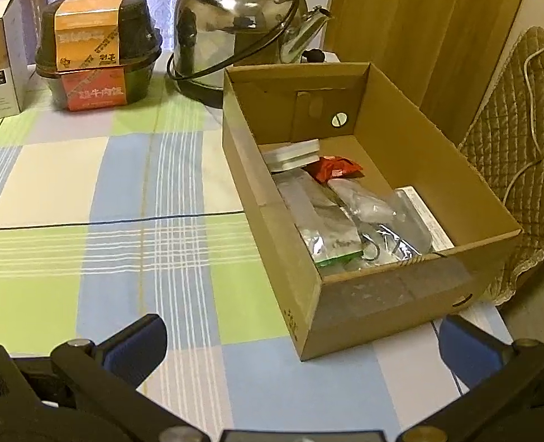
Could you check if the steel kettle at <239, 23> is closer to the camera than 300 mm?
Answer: no
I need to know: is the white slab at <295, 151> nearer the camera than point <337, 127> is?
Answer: yes
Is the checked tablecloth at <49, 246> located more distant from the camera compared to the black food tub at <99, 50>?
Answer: no
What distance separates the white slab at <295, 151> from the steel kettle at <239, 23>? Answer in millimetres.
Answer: 230
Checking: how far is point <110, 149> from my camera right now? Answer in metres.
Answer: 0.560
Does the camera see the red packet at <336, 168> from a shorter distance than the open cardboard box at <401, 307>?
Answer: no
